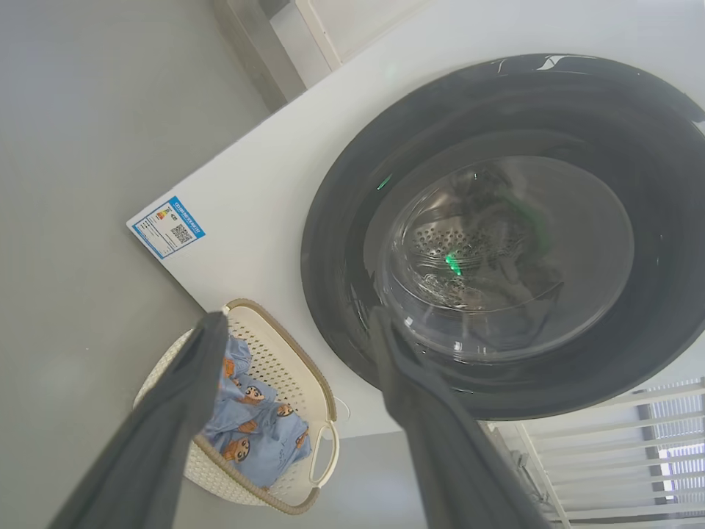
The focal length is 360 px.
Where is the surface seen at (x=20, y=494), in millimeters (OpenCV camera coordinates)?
(-308, 216, 294)

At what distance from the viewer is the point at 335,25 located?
83.0cm

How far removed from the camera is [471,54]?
344mm

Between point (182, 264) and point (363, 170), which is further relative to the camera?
point (182, 264)

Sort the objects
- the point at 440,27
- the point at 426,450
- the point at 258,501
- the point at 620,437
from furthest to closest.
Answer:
the point at 620,437
the point at 258,501
the point at 440,27
the point at 426,450

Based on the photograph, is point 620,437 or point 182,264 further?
point 620,437

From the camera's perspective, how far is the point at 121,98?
0.581 metres

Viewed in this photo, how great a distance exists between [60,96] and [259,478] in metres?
0.625

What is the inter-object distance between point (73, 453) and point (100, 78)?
0.576m

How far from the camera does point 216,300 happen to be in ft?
1.779

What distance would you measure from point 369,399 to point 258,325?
0.790 feet

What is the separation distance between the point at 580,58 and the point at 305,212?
301 mm

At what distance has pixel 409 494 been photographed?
3.417 ft

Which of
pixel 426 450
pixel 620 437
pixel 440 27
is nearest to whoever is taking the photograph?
pixel 426 450

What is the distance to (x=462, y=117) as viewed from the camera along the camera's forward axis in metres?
0.345

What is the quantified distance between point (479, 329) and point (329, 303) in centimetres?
23.2

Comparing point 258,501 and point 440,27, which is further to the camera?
point 258,501

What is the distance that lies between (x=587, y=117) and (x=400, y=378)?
0.357 m

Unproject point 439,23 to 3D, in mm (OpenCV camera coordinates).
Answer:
(78, -218, 329)

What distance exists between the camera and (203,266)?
50.6cm

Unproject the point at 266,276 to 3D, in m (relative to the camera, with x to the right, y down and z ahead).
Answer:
(-0.122, 0.018, 0.506)

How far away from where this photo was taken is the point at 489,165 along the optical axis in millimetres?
408

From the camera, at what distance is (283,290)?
1.702ft
